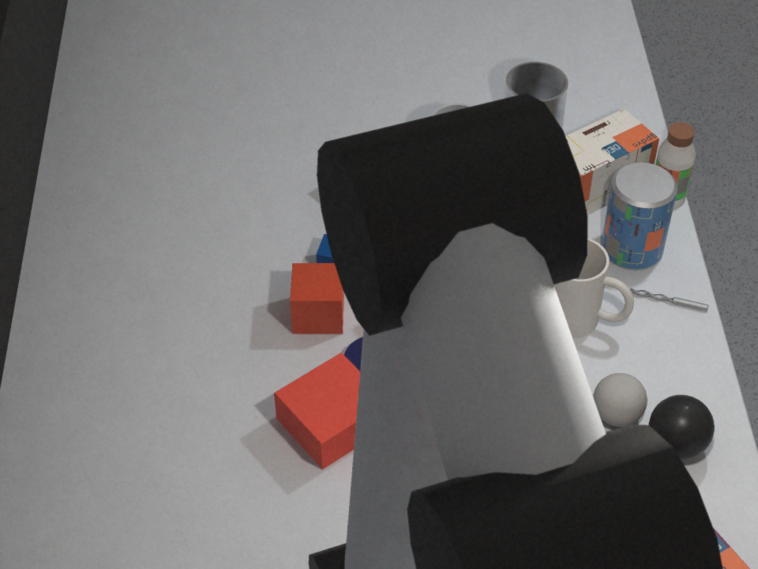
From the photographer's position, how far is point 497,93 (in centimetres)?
181.6

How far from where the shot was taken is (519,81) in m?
1.721

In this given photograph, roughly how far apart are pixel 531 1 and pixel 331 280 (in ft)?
2.133

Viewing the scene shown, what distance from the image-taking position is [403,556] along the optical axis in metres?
1.026

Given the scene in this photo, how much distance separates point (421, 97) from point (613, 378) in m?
0.552

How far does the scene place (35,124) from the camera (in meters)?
1.715

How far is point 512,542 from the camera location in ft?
1.921

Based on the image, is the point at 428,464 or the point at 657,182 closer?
the point at 428,464

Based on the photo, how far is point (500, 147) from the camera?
0.684 m

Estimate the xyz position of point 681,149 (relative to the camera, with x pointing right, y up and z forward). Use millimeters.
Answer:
(356, 159, 1604)

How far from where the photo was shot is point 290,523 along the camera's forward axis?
1.373 metres

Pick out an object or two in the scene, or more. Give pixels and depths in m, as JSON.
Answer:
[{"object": "can", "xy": [639, 215], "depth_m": 1.532}, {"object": "cube", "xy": [316, 299], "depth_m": 1.497}]

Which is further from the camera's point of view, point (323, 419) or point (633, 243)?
point (633, 243)

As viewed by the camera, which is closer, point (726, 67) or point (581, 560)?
point (581, 560)

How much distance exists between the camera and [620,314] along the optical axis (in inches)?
59.34

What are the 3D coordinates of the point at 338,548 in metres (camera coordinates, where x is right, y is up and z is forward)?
(-0.036, -0.232, 1.196)

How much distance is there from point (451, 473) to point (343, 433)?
756 millimetres

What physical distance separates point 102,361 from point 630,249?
0.615m
